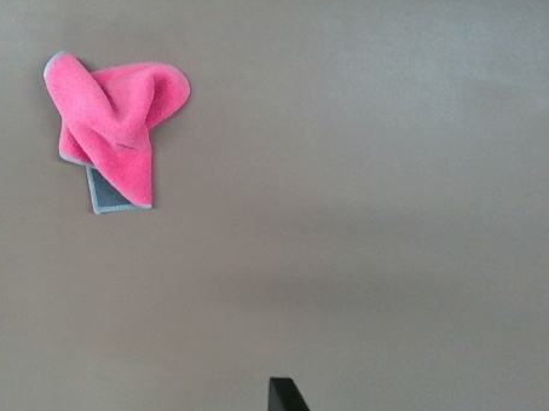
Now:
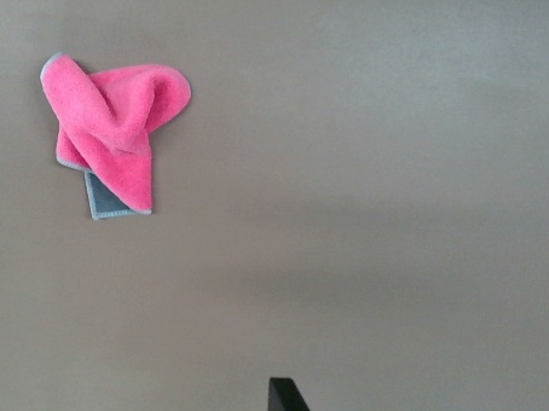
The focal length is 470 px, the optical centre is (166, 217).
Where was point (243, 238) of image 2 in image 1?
[242, 232]
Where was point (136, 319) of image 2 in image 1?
[136, 313]
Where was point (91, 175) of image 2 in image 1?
[93, 170]
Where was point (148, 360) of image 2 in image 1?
[148, 354]
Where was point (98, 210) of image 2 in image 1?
[100, 205]
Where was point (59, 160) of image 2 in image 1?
[62, 155]
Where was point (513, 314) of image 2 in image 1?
[507, 307]
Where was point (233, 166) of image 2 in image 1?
[232, 161]
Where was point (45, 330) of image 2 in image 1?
[47, 324]
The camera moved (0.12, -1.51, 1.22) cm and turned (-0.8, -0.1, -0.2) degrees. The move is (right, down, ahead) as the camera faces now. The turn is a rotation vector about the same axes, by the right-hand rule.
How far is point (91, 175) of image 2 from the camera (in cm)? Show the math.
In image 1: (93, 170)
Lens distortion: small
With the camera's turn undone = (93, 170) rotated by (0.8, 0.1, 0.2) degrees = (94, 163)
Shift in y = 163 - 175 = -12 px
Pixels from centre = 163 - 217 = -54 px
Depth = (focal length × move down - pixels from centre × move ahead) / shift = (470 × (-1.51) - (-54) × 1.22) / (-12) = (-709.7 - (-65.88)) / (-12) = -643.82 / (-12) = 53.7 cm
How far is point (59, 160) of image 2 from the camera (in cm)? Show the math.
In image 1: (62, 155)
Lens distortion: small
With the camera's turn undone = (62, 155) rotated by (0.8, 0.1, 0.2) degrees = (63, 148)
Shift in y = 148 - 160 = -12 px
Pixels from centre = 148 - 217 = -69 px
Depth = (focal length × move down - pixels from centre × move ahead) / shift = (470 × (-1.51) - (-69) × 1.22) / (-12) = (-709.7 - (-84.18)) / (-12) = -625.52 / (-12) = 52.1 cm
